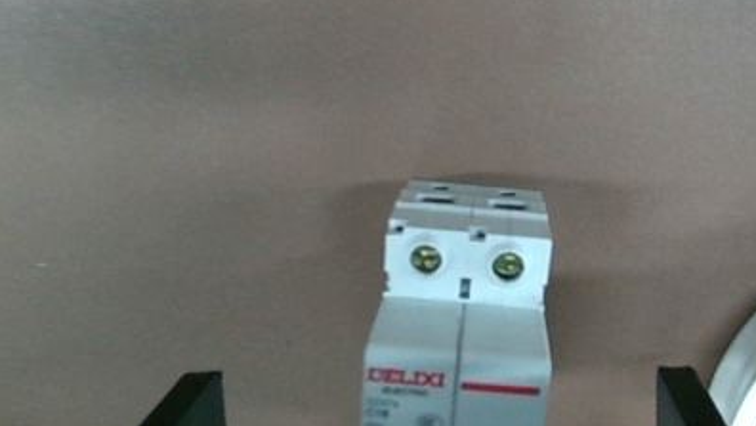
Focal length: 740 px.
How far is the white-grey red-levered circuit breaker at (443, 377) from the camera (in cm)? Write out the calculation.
Real size: about 3.7 cm
Edge pixels: (362, 372), (551, 384)
Apparent size = sqrt((551 - 362)^2 + (384 - 372)^2) = 189 px
Depth = focal length * real size / apparent size = 740 * 3.7 / 189 = 14.5 cm
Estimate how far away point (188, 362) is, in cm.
21.3
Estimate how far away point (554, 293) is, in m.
0.207
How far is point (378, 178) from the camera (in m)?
0.201
